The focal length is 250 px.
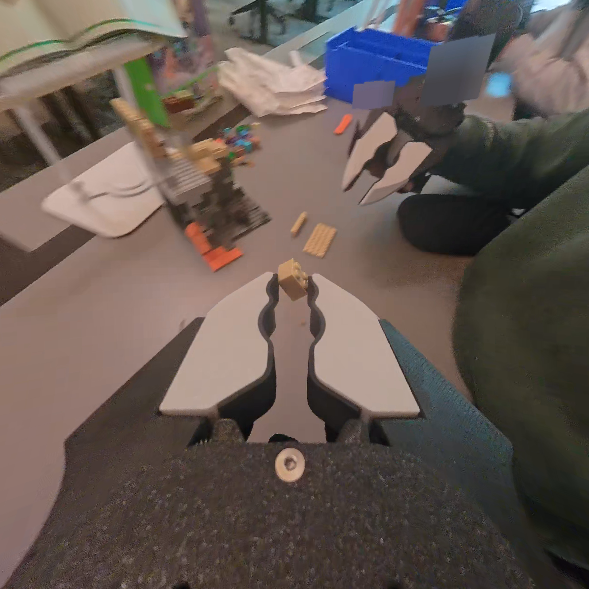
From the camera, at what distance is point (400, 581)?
3.7 centimetres

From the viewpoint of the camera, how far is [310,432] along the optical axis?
259mm

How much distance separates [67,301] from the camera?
12.49 inches

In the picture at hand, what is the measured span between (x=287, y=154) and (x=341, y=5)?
4.77 meters

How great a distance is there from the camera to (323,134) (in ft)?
1.81

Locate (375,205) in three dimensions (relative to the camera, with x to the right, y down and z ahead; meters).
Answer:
(0.146, -0.159, 0.444)

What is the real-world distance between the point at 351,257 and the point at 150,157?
0.938 ft

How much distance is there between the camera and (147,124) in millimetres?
252

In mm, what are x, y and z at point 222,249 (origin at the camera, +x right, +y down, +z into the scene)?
(-107, -67, 368)

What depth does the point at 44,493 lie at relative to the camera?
223 mm

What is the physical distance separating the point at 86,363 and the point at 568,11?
1.32 metres

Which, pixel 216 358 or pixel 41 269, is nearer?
pixel 216 358

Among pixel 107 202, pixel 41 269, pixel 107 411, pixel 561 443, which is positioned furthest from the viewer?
pixel 107 202

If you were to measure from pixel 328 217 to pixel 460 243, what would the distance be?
0.692ft

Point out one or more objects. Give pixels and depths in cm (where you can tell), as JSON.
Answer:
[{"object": "grey table", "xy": [127, 302], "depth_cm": 32.1}, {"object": "thin tan strip", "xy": [298, 223], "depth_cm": 39.6}, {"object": "flat tan plate", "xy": [319, 240], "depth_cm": 39.1}, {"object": "small tan brick", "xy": [293, 279], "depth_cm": 13.0}, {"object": "half-built lego model", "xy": [204, 197]}]

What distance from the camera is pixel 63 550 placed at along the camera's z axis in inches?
1.57

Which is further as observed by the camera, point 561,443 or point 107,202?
point 107,202

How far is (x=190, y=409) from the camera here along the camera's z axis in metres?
0.06
